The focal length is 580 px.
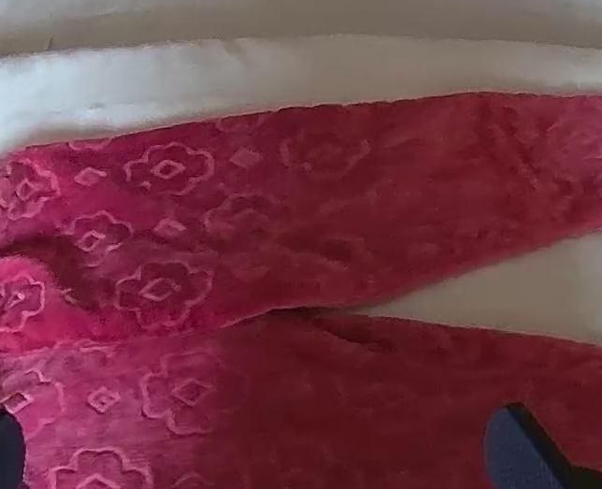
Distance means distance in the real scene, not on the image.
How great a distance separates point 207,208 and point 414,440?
11.58 inches

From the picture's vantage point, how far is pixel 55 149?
0.599 meters

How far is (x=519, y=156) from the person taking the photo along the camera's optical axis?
0.615 metres

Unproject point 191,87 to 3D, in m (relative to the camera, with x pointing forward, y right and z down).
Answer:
(0.676, -0.131, -0.191)

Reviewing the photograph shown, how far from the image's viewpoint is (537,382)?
1.519 ft

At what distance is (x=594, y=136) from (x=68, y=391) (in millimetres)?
641

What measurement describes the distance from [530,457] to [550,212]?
52.8cm

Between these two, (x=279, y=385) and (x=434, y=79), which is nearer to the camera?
(x=279, y=385)

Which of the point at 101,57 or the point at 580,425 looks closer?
the point at 580,425

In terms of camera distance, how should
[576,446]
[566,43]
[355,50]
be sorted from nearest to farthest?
[576,446], [355,50], [566,43]

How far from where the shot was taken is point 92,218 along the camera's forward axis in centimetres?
56.8

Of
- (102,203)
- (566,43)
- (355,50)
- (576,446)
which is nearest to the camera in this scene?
(576,446)

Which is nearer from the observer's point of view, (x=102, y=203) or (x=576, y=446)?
(x=576, y=446)

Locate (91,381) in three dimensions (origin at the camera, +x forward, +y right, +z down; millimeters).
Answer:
(466, -180, 118)

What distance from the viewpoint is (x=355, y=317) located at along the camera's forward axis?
0.496 metres

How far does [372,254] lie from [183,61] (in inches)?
14.66

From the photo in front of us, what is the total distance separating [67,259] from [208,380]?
20.1 centimetres

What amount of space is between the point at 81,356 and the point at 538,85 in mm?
630

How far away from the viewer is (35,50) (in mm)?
1022

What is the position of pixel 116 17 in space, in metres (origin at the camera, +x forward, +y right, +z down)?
(1.101, -0.379, -0.477)

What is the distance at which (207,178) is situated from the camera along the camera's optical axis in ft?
1.915

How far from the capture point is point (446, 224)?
0.557m

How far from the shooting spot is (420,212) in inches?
22.11
